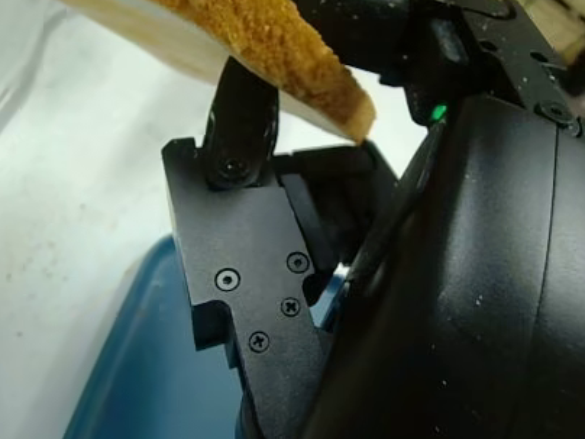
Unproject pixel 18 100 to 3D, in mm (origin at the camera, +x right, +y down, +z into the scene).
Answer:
(-145, -63, 240)

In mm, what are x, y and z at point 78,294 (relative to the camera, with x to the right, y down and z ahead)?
(-98, 34, 211)

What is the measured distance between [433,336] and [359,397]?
1.2 centimetres

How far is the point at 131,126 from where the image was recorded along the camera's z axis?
0.27 meters

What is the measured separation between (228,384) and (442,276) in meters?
0.19

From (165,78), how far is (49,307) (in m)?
0.16

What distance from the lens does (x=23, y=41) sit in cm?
25.8

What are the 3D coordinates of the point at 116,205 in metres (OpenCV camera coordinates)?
(-0.093, -0.008, 0.240)

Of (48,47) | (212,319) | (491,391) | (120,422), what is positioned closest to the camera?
(491,391)

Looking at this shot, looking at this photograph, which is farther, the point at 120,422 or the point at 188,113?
the point at 188,113

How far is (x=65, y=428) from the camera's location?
0.606 feet

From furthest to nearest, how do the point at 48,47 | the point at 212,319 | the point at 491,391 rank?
the point at 48,47 → the point at 212,319 → the point at 491,391

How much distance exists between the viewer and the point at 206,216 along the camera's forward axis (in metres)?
0.08

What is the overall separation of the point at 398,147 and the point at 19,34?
0.28m

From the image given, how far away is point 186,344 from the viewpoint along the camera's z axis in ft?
0.73

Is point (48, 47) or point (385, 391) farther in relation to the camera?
point (48, 47)

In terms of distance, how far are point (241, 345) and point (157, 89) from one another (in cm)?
25.4

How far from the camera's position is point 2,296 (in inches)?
7.74

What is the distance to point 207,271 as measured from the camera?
75 mm

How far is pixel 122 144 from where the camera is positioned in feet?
0.84

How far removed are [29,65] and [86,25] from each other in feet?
0.17

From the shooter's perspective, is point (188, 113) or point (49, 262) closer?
point (49, 262)

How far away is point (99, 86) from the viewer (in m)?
0.27
